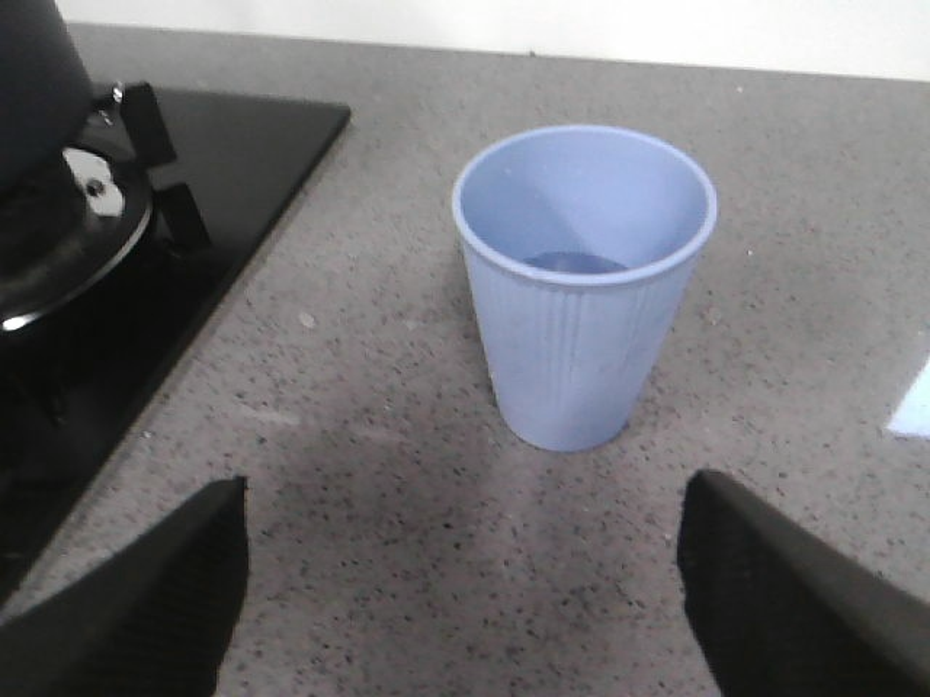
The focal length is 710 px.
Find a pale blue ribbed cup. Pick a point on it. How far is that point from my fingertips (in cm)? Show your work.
Where the fingertips would meet: at (474, 526), depth: about 11.7 cm
Pale blue ribbed cup: at (583, 305), depth: about 20.8 cm
Ahead = object depth - fingertip depth = 20.8 - 11.7 = 9.1 cm
Right of the fingertips: about 3.2 cm
Down from the fingertips: about -4.0 cm
Total distance = sqrt(ahead^2 + right^2 + down^2) = sqrt(9.1^2 + 3.2^2 + (-4.0)^2) = 10.4 cm
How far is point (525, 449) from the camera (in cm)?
28.8
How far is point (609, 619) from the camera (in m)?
0.240
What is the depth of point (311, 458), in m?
0.289
